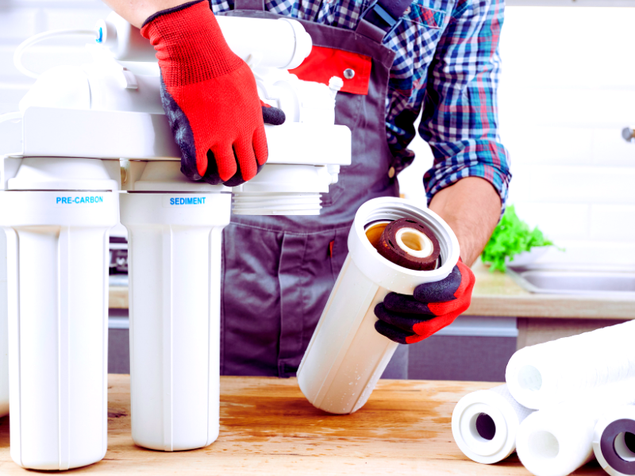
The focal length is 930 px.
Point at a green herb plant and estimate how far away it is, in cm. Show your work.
Location: (511, 240)
Endpoints: (483, 261), (536, 226)
Size in the image = sqrt((536 - 483)**2 + (261 - 226)**2) = 64 px
Physical size ~ 14.5 cm
Distance from the camera = focal length * physical size / size in the image = 930 * 14.5 / 64 = 210.7 cm
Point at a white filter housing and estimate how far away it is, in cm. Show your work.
Location: (175, 315)
Endpoints: (168, 163), (175, 448)
Size in the image = sqrt((175 - 168)**2 + (448 - 163)**2) = 285 px
Physical size ~ 28.6 cm
Distance from the camera = focal length * physical size / size in the image = 930 * 28.6 / 285 = 93.3 cm
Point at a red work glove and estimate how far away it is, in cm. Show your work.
Location: (425, 307)
Endpoints: (378, 332), (475, 280)
Size in the image = sqrt((475 - 378)**2 + (332 - 280)**2) = 110 px
Physical size ~ 11.6 cm
Distance from the camera = focal length * physical size / size in the image = 930 * 11.6 / 110 = 98.1 cm
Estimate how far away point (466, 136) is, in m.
1.44
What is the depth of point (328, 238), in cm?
142.5
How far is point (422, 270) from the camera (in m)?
0.98
